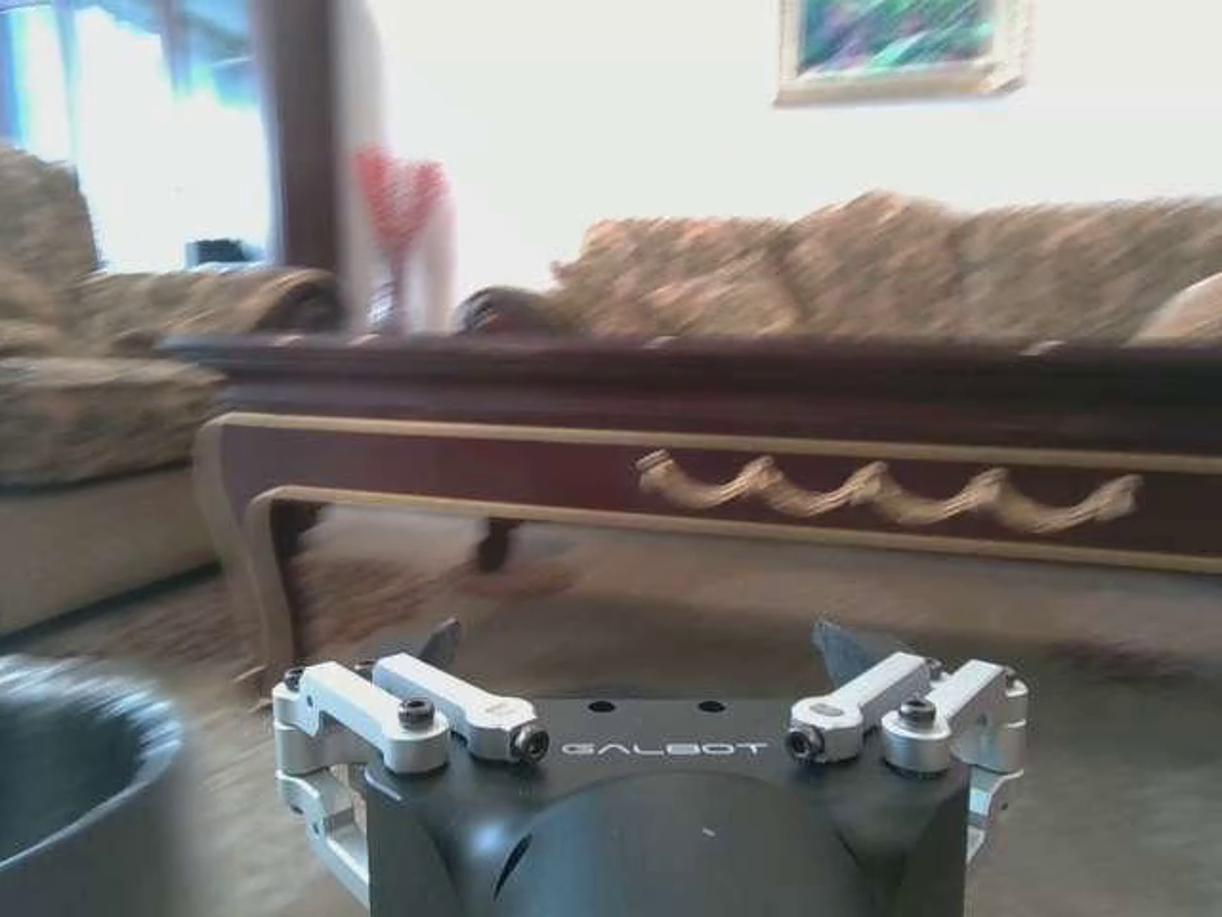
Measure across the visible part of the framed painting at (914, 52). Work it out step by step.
Actual size ≈ 78.8 cm
Edge pixels: (781, 52), (1026, 52)
Apparent size = 1026 − 781 = 245 px
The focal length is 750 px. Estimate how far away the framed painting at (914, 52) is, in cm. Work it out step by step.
Depth = focal length × actual size ÷ apparent size = 750 × 78.8 ÷ 245 = 241.2 cm
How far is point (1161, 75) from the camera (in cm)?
233.4
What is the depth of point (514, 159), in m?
2.991
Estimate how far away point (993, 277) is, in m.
2.261
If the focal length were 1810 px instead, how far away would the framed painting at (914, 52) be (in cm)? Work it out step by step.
Depth = focal length × actual size ÷ apparent size = 1810 × 78.8 ÷ 245 = 582.2 cm
